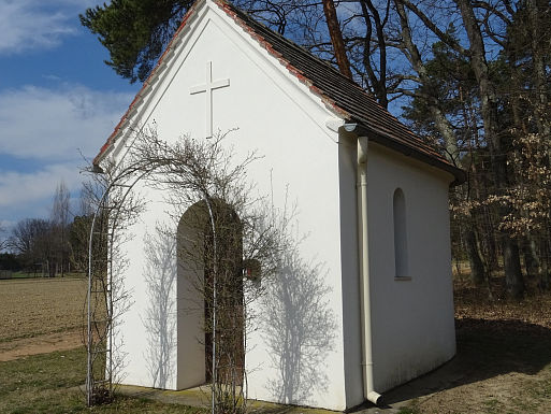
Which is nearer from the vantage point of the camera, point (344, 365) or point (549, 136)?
point (344, 365)

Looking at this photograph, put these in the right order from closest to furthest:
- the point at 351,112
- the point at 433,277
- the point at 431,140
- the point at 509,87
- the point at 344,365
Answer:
the point at 344,365
the point at 351,112
the point at 433,277
the point at 509,87
the point at 431,140

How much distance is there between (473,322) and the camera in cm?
1660

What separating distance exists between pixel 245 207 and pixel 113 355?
3814 millimetres

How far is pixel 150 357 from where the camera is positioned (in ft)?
29.1

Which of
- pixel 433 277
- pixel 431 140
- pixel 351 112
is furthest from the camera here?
pixel 431 140

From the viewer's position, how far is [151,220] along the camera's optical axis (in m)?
9.07

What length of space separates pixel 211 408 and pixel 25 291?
43.5m

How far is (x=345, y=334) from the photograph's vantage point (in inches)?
283

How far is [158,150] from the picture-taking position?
28.1 ft

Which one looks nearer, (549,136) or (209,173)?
(209,173)

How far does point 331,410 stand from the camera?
281 inches

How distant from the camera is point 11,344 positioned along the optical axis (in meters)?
16.7

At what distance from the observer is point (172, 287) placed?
8.75 meters

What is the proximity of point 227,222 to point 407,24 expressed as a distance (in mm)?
15607

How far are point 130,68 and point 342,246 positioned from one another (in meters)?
11.1

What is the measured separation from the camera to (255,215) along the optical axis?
8.00m

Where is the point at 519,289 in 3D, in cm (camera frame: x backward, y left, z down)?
(-1868, -870, 296)

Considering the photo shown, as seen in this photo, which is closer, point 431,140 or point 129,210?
point 129,210

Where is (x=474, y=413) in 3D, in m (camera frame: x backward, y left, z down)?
(-7.41, -2.83, 2.94)

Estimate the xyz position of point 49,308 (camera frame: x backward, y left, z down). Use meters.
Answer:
(-29.42, 12.87, 5.76)

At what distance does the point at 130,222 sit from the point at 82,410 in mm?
3158

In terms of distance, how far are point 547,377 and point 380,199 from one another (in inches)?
187
